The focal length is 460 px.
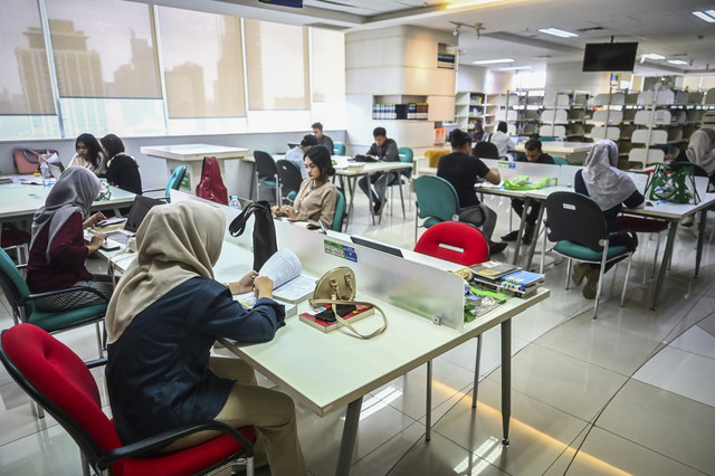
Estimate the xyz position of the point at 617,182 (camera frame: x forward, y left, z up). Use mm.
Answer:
(3477, -1964, 418)

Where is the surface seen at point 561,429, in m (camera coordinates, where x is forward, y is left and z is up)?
(2.20, -0.97, -0.92)

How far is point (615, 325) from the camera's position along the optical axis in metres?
3.27

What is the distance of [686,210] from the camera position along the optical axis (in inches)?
136

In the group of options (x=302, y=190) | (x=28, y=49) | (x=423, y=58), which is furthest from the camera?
(x=423, y=58)

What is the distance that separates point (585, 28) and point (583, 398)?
765cm

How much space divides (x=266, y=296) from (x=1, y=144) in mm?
5444

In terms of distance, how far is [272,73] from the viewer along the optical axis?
7.84 metres

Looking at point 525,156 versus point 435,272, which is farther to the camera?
point 525,156

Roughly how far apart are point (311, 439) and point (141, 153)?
549 cm

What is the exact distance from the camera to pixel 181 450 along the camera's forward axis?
4.48ft

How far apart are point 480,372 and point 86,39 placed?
6261 millimetres

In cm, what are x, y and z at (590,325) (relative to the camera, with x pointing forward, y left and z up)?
(327, -166, -62)

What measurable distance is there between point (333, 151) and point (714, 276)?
507 centimetres

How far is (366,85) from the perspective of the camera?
823 cm

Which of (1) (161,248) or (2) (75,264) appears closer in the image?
(1) (161,248)

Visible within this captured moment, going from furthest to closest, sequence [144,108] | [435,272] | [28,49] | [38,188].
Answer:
[144,108] → [28,49] → [38,188] → [435,272]

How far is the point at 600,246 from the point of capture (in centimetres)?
332

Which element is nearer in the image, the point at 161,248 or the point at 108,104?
the point at 161,248

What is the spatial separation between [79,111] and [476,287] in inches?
241

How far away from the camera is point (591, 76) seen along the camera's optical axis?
12.2 metres

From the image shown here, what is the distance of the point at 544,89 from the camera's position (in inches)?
520

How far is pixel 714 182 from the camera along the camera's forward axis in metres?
5.60
